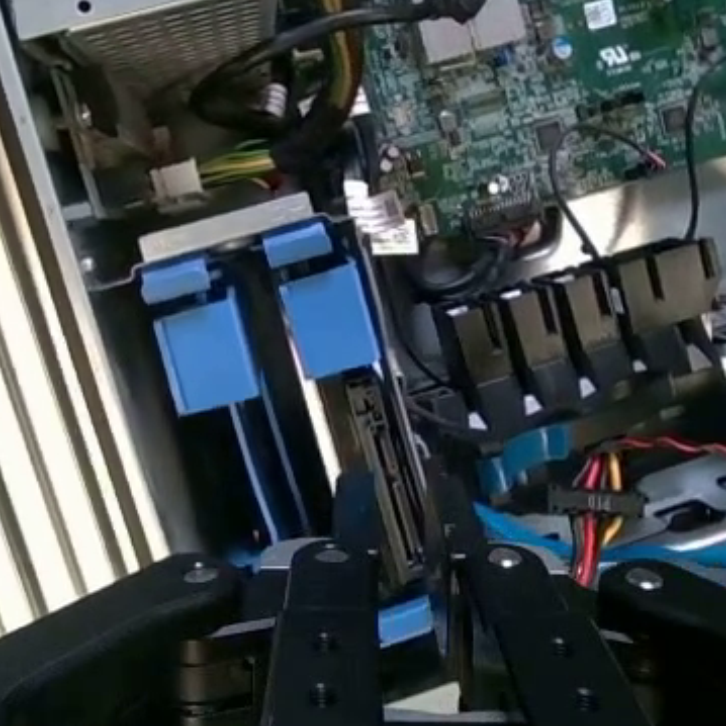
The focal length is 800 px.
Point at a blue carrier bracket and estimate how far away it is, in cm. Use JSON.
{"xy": [322, 286], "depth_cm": 20.7}
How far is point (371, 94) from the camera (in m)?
0.343
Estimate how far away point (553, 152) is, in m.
0.333
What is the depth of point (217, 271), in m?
0.219
